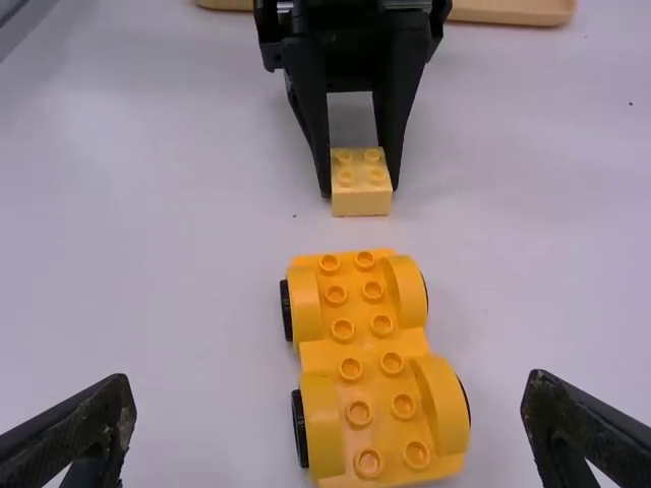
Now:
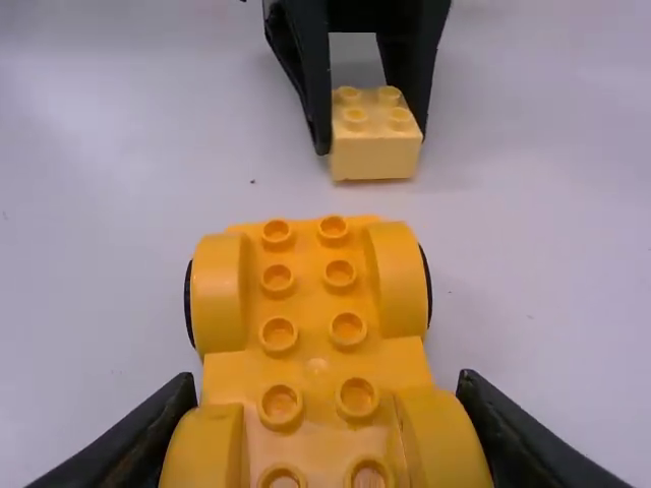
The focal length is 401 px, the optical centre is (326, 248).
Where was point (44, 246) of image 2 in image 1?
[156, 269]
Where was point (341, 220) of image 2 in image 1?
[369, 253]
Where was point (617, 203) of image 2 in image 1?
[546, 233]
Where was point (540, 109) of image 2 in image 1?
[498, 156]
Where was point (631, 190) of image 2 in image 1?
[555, 223]
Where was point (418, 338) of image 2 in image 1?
[421, 328]
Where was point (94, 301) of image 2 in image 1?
[203, 308]
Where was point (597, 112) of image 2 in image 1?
[538, 159]
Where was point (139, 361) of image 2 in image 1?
[244, 347]
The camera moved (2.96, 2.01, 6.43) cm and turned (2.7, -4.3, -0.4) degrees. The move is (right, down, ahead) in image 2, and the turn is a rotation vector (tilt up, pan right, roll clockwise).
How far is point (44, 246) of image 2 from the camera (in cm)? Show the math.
Same point in image 1: (156, 269)
Lens distortion: small
With the camera's turn undone = (156, 269) rotated by (-2.7, 4.3, 0.4) degrees = (190, 286)
Parallax in x = 190 - 44 = 146 px
Pixels from centre = 190 - 326 = -136 px
Depth = (focal length * move right - pixels from centre * move ahead) / parallax = (401 * 2.96 - (-136) * 6.43) / 146 = (1186.96 - (-874.48)) / 146 = 2061.44 / 146 = 14.1 cm
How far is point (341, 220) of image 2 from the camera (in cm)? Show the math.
Same point in image 1: (369, 253)
Lens distortion: small
With the camera's turn undone = (369, 253) rotated by (-2.7, 4.3, 0.4) degrees = (400, 273)
Parallax in x = 400 - 341 = 59 px
Pixels from centre = 400 - 326 = 74 px
Depth = (focal length * move right - pixels from centre * move ahead) / parallax = (401 * 2.96 - 74 * 6.43) / 59 = (1186.96 - 475.82) / 59 = 711.14 / 59 = 12.1 cm
